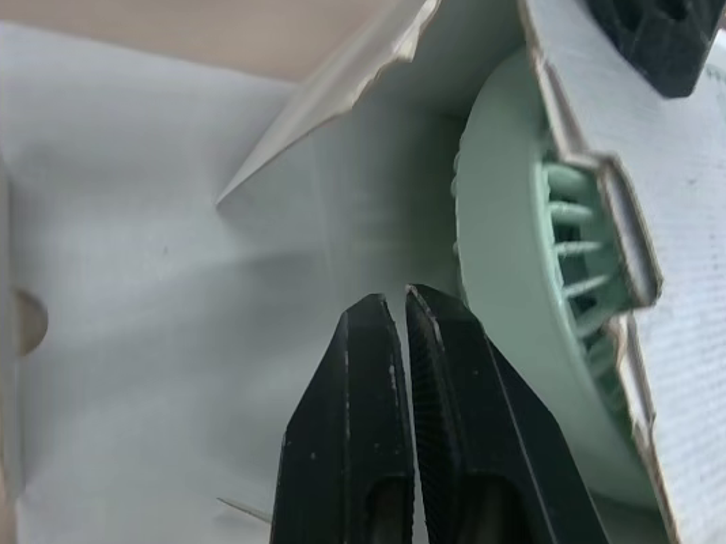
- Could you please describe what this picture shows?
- A dark gripper points into a pale, box-like space with torn cardboard edges, where a rounded, pale green object with slats sits on the right.
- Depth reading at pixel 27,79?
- 4.8 inches
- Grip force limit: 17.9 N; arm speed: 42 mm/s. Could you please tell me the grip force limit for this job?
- The grip force limit is 17.9 N.
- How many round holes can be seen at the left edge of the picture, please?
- There is one round hole at the left edge.
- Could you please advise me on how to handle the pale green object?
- Please hold it gently by its smooth outer rim and avoid pressing on the thin slats.
